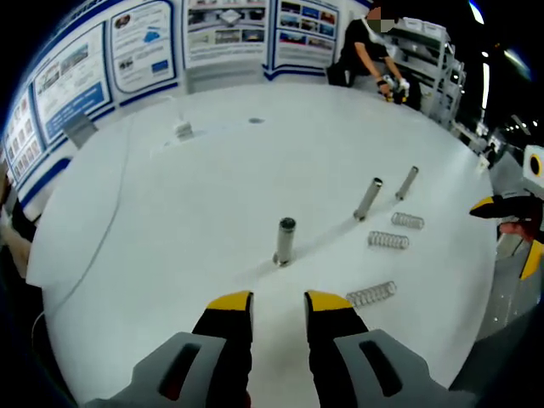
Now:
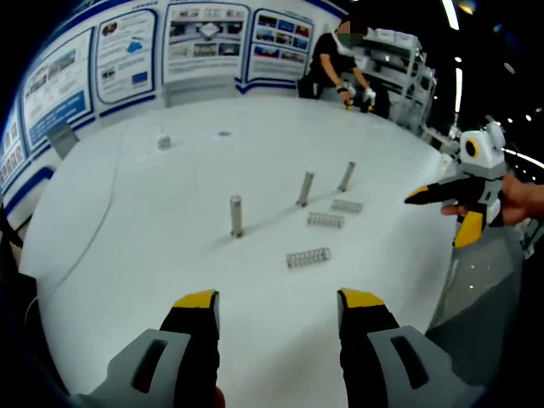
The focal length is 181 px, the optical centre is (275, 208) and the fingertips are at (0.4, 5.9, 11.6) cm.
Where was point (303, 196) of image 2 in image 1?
[363, 208]
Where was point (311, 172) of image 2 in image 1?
[379, 180]
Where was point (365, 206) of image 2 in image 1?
[425, 220]
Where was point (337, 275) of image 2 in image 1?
[401, 315]
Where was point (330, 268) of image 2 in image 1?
[395, 304]
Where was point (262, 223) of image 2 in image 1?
[311, 245]
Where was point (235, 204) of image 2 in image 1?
[284, 226]
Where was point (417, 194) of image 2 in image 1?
[482, 206]
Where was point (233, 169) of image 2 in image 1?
[269, 166]
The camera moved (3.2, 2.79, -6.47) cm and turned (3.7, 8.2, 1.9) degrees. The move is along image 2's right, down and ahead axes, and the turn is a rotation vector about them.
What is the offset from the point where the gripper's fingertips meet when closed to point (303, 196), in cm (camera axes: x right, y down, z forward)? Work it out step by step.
Same point in image 1: (363, 208)
Lens distortion: too large to triangulate
Depth by eye ≈ 26.5 cm
Right of the camera = (x − centre x) × depth ÷ focal length = (303 − 275) × 26.5 ÷ 181 = 4.1 cm
Down from the camera = (y − centre y) × depth ÷ focal length = (196 − 208) × 26.5 ÷ 181 = -1.8 cm
Offset = (right, down, depth) − fingertips = (4.1, -1.8, 26.5) − (0.4, 5.9, 11.6) = (3.7, -7.7, 14.9) cm
Would closing now pinch that exact spot? no
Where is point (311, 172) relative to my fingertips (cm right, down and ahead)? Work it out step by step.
Same point in image 1: (379, 180)
Lens distortion: too large to triangulate
Depth by eye ≈ 24.2 cm
Right of the camera ≈ 5.0 cm
Down from the camera ≈ -4.8 cm
Offset = (right, down, depth) − fingertips = (5.0, -4.8, 24.2) − (0.4, 5.9, 11.6) = (4.6, -10.7, 12.6) cm
Would closing now pinch that exact spot? no
